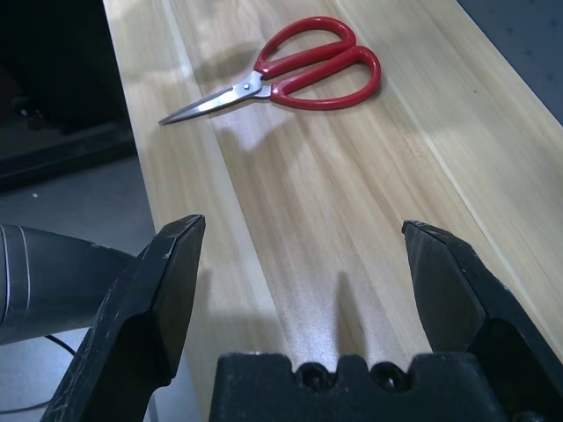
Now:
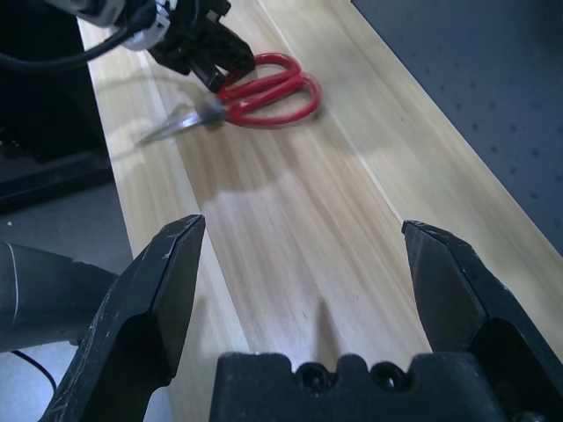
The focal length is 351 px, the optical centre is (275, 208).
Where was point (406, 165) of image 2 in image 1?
[482, 148]
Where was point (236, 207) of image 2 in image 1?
[279, 194]
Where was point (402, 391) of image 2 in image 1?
on the gripper
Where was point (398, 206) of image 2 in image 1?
[472, 197]
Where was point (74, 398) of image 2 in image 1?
on the gripper
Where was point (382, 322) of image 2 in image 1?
hidden
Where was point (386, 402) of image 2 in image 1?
on the gripper
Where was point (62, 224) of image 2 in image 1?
[86, 197]
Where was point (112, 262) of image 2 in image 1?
[136, 241]
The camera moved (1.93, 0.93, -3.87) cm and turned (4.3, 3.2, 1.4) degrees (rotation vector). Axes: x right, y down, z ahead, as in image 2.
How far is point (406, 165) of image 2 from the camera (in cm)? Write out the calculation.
In image 1: (482, 148)
Lens distortion: small
With the camera's turn undone = (482, 148) rotated by (-4.3, -3.2, -1.4) degrees = (453, 172)
Disparity in x = 453 - 406 = 47 px
Pixels from centre = 453 - 275 = 178 px
Depth = (focal length * move right - pixels from centre * move ahead) / disparity = (351 * 1.93 - 178 * (-3.87)) / 47 = (677.43 - (-688.86)) / 47 = 1366.29 / 47 = 29.1 cm
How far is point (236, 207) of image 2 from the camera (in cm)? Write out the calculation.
In image 1: (279, 194)
Lens distortion: small
With the camera's turn undone = (279, 194) rotated by (-4.3, -3.2, -1.4) degrees = (259, 221)
Disparity in x = 259 - 236 = 23 px
Pixels from centre = 259 - 275 = -16 px
Depth = (focal length * move right - pixels from centre * move ahead) / disparity = (351 * 1.93 - (-16) * (-3.87)) / 23 = (677.43 - 61.92) / 23 = 615.51 / 23 = 26.8 cm
